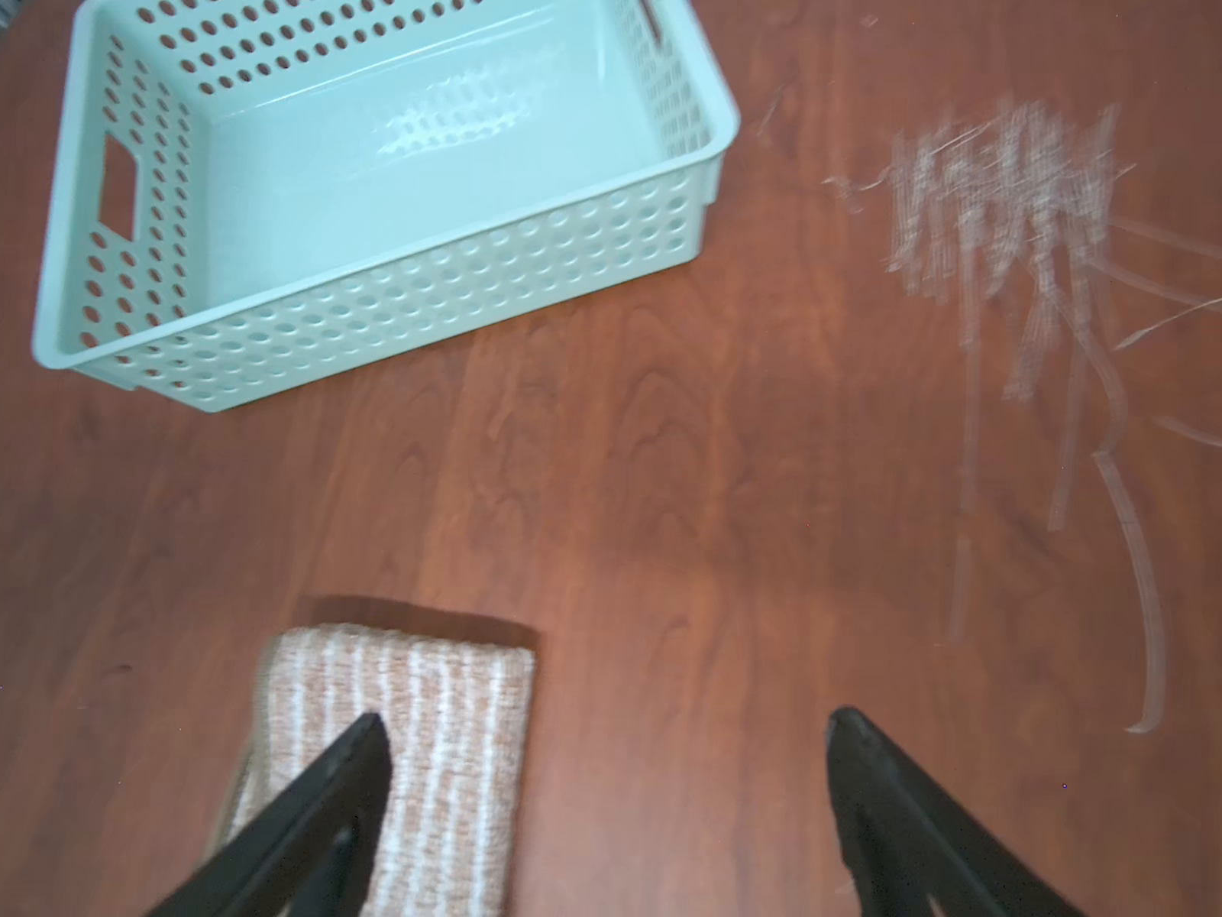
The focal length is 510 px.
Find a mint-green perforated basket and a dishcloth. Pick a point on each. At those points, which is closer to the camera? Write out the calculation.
Mint-green perforated basket: pixel (399, 325), depth ≈ 28.1 cm
Dishcloth: pixel (421, 698), depth ≈ 24.1 cm
Comparison: 24.1 < 28.1
Closer: dishcloth
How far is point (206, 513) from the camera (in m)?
0.30
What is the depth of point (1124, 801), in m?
0.21
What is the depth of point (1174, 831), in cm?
20.7
